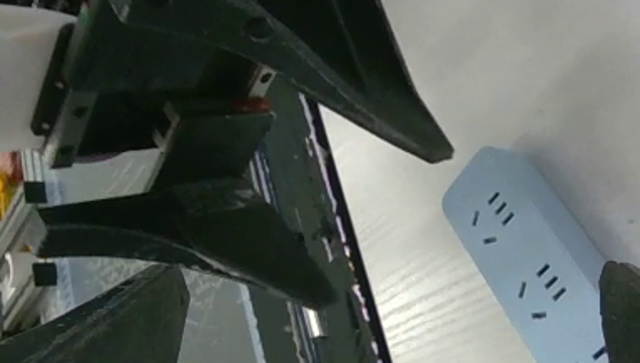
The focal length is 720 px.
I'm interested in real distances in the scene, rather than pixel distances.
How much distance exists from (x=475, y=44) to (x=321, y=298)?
0.518ft

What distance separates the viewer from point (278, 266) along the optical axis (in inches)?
12.26

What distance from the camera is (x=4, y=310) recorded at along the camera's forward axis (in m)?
0.96

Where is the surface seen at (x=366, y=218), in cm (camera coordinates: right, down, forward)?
(2.9, 2.2, 43.6)

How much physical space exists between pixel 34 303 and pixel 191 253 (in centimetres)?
67.0

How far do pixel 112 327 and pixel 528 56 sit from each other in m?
0.28

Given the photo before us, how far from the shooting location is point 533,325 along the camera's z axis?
0.30 m

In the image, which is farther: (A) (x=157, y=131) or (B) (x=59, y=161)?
(A) (x=157, y=131)

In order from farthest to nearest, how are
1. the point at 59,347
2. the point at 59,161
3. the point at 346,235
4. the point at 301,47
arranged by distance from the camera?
the point at 346,235
the point at 59,161
the point at 301,47
the point at 59,347

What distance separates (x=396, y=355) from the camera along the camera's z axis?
40.9 centimetres

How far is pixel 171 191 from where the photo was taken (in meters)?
0.32

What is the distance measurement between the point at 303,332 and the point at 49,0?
0.868ft

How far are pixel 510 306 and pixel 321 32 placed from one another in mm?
146

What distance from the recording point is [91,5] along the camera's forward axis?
0.775 ft

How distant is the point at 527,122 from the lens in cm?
34.2

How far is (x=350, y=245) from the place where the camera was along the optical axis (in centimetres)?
44.9

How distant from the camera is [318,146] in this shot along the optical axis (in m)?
0.48

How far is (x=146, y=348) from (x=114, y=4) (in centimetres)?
13.3

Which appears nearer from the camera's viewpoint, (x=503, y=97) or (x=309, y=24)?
(x=309, y=24)

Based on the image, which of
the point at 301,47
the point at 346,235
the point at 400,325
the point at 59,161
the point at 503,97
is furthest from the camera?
the point at 346,235

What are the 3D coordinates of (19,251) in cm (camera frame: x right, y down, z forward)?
(-37.6, 8.9, 95.2)

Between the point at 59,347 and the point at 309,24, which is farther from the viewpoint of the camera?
the point at 309,24

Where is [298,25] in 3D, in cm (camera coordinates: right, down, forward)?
(-0.7, -5.5, 25.8)
